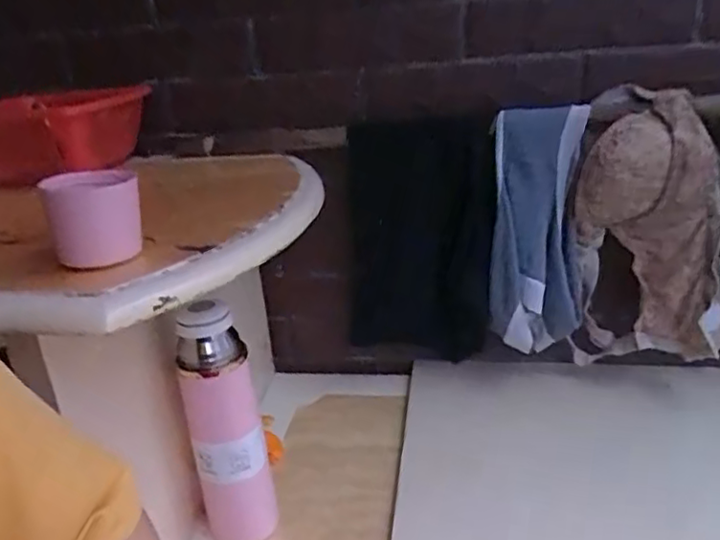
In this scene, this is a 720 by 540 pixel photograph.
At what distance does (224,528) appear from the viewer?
1.927 ft

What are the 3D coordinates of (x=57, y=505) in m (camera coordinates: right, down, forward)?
(-0.131, 0.102, 0.270)

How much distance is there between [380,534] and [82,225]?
39.7 cm

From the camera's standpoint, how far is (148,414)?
528mm

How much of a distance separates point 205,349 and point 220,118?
1.309 feet

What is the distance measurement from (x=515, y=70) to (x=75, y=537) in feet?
2.208

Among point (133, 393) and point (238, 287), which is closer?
point (133, 393)

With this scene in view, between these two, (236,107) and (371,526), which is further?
(236,107)

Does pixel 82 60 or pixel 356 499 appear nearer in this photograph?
pixel 356 499

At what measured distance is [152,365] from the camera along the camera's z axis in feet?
1.719

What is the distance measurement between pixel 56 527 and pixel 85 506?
17mm

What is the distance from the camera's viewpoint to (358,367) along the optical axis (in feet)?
2.847

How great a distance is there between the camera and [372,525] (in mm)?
613

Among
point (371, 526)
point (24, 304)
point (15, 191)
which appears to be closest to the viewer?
point (24, 304)

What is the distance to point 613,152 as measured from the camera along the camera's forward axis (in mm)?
641

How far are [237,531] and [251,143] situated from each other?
0.465 metres

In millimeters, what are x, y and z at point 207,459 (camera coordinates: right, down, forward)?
(-137, 169, 559)

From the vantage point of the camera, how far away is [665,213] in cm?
68.7

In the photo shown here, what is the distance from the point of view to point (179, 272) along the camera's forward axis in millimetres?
403

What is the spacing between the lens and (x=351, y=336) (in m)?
0.858

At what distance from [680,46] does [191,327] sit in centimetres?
64.2

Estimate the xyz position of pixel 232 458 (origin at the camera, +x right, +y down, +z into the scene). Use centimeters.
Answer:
(-11.4, 16.8, 55.8)

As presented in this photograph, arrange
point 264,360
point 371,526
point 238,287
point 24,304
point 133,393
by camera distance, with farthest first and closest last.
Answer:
point 264,360, point 238,287, point 371,526, point 133,393, point 24,304
